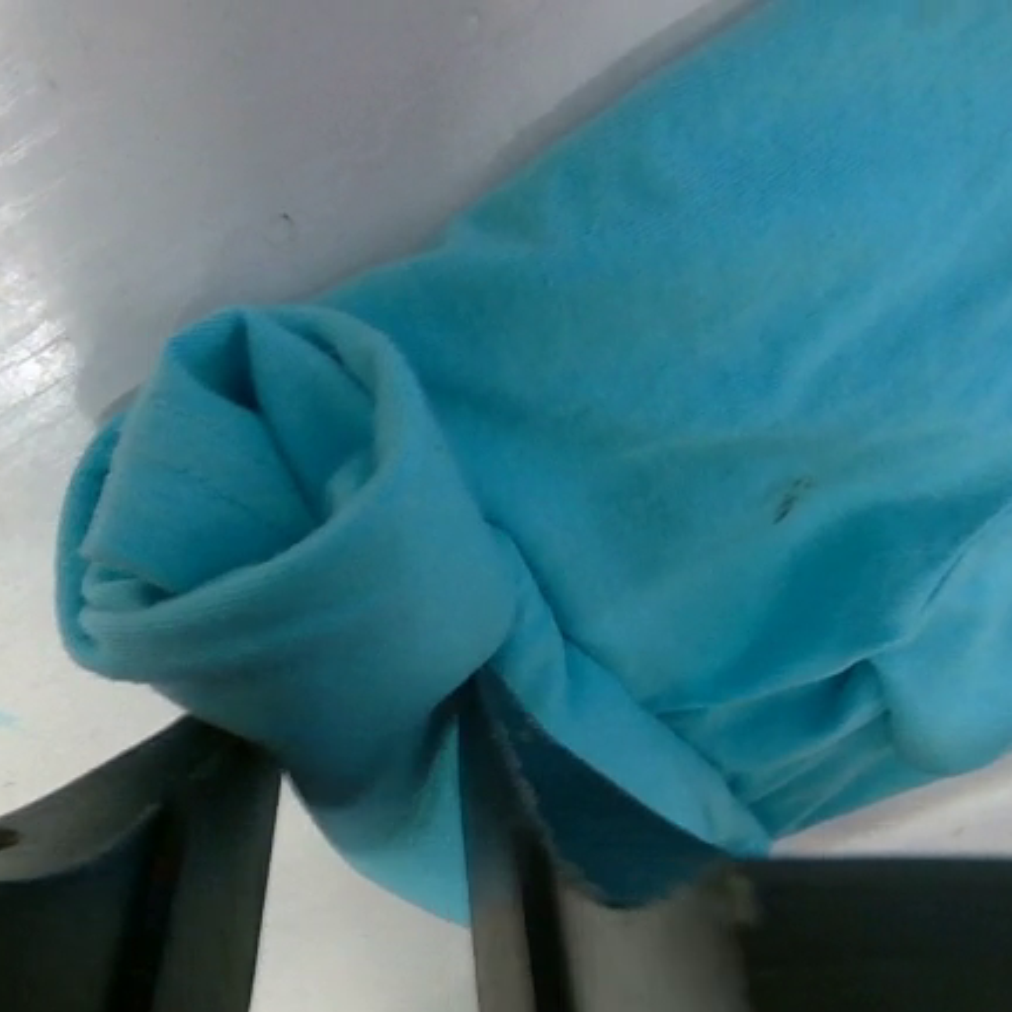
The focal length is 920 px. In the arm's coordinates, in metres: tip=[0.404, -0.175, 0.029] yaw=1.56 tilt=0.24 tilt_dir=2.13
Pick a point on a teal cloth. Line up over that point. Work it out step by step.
Teal cloth: at (748, 439)
Going straight down, the gripper lands at: (372, 677)
Error right in the image ~ 0.061 m
Error up in the image ~ 0.034 m
Image right, in the arm's axes = (cos(yaw), sin(yaw)) = (cos(1.56), sin(1.56)) = (0.011, 1.000)
Image up, in the arm's axes = (-sin(yaw), cos(yaw)) = (-1.000, 0.011)
Move = error right * image right + error up * image up = 0.061 * (0.011, 1.000) + 0.034 * (-1.000, 0.011) = (-0.033, 0.061) m
Target = tip + move = (0.404, -0.175) + (-0.033, 0.061) = (0.371, -0.114) m
Length of the move = sqrt((-0.033)**2 + 0.061**2) = 0.069 m
Lined up already (within 0.02 m)? 0.069 >= 0.02, so no
